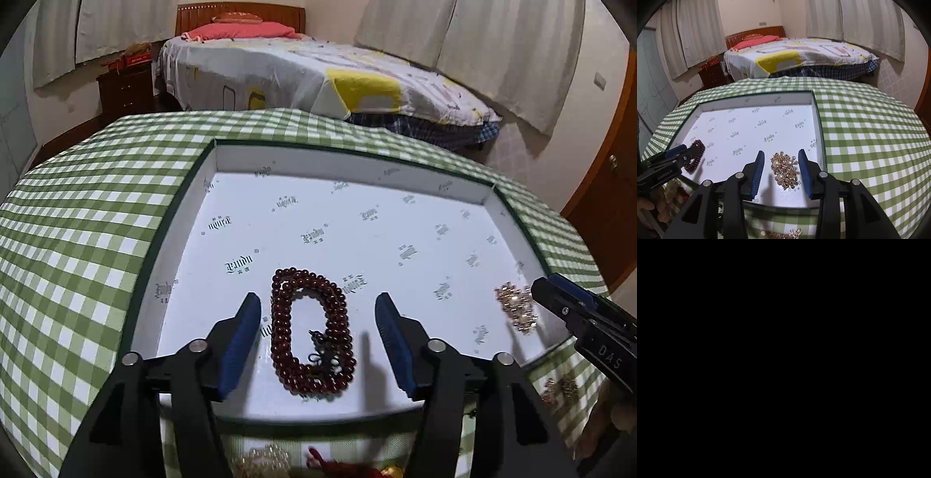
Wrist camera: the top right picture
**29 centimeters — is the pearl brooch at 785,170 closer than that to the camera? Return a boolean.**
true

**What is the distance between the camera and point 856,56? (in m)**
0.680 meters

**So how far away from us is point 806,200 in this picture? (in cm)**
11.5 centimeters

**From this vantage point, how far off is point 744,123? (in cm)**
22.9 centimeters

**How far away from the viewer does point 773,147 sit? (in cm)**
17.8 centimeters

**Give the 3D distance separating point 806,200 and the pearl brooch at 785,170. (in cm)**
4.9 centimeters

